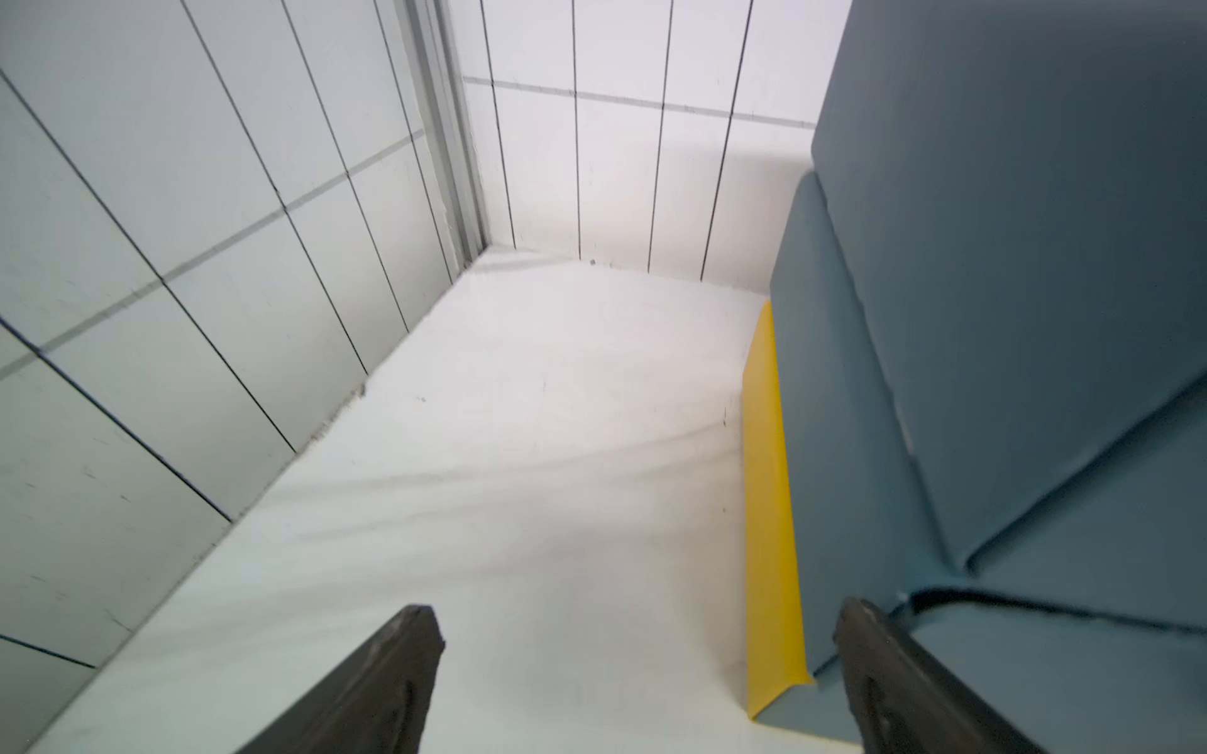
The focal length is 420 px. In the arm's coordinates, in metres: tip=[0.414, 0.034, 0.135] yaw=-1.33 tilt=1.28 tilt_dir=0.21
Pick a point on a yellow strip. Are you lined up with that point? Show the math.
Yellow strip: at (777, 671)
Where the gripper would land if lowered vertically: (600, 727)
Offset right in the image ≈ 0.062 m
Offset up in the image ≈ 0.009 m
Image right, in the arm's axes = (cos(yaw), sin(yaw)) = (cos(-1.33), sin(-1.33)) = (0.238, -0.971)
Image up, in the arm's axes = (-sin(yaw), cos(yaw)) = (0.971, 0.238)
Move = offset right × image right + offset up × image up = 0.062 × (0.238, -0.971) + 0.009 × (0.971, 0.238) = (0.023, -0.058) m
New position = tip + move = (0.414, 0.034) + (0.023, -0.058) = (0.437, -0.024) m
Length of the move = √(0.023² + (-0.058)²) = 0.062 m
Lined up (within 0.02 m)? 0.062 ≥ 0.02, so no
